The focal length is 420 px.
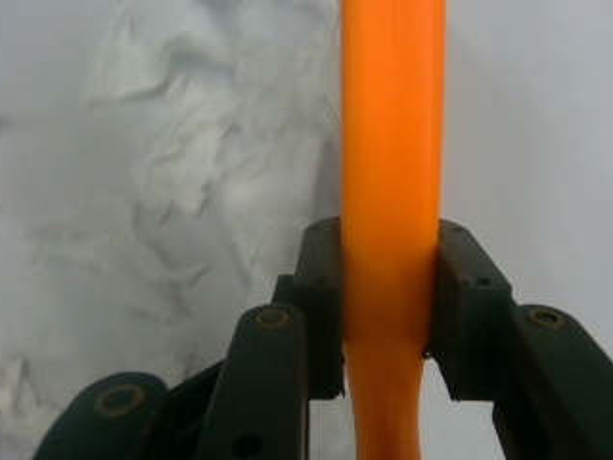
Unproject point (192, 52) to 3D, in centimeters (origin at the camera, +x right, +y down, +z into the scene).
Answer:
(-4.9, -7.7, 18.6)

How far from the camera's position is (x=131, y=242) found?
0.177 meters

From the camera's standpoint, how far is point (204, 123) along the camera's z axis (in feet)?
0.595

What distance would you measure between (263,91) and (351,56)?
4.15 inches

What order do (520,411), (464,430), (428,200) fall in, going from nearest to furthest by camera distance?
(520,411) → (428,200) → (464,430)

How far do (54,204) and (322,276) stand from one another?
147 mm

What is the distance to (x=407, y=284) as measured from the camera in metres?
0.090

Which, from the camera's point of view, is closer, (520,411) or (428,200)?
(520,411)

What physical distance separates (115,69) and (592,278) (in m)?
0.229

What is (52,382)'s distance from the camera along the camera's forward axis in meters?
0.173

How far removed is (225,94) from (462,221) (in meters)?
0.117

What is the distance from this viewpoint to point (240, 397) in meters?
0.055

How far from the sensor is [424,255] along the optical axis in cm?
8.9

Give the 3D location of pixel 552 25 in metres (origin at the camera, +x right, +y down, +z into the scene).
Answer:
(0.117, -0.097, 0.186)

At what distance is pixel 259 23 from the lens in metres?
0.187

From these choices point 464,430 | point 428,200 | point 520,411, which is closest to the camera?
point 520,411

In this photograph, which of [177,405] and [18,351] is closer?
[177,405]

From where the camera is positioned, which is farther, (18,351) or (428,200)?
(18,351)

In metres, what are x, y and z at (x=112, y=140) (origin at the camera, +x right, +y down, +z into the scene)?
(-0.081, -0.038, 0.183)

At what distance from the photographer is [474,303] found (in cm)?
7.3

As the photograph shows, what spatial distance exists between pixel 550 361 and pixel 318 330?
0.128ft

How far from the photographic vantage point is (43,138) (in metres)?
0.183
